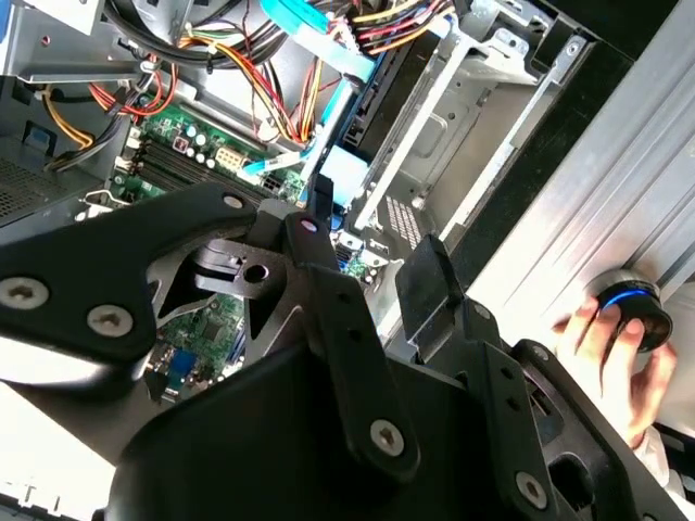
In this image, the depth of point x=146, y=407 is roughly 65 mm.
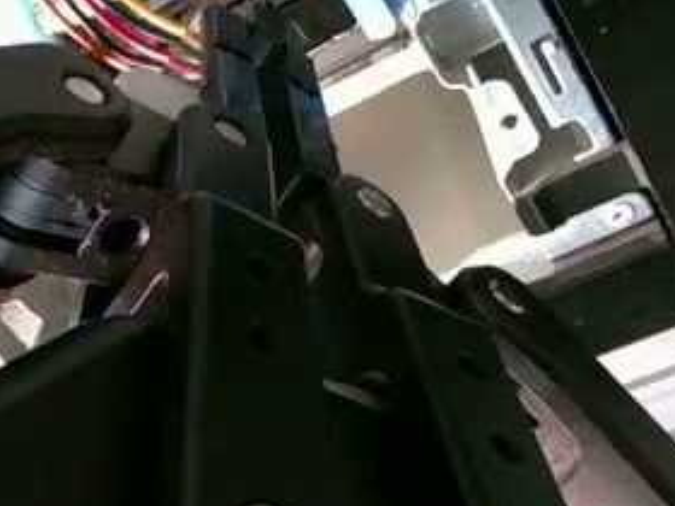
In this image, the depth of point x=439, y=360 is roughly 97 mm.
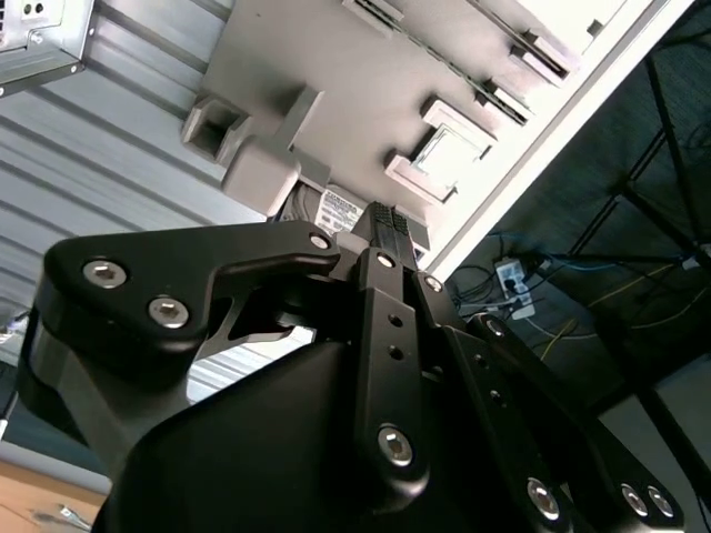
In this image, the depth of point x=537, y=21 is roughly 282 mm.
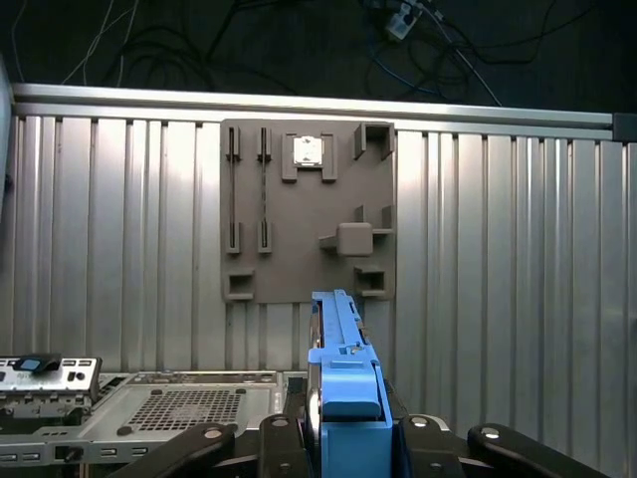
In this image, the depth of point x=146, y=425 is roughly 316 mm.
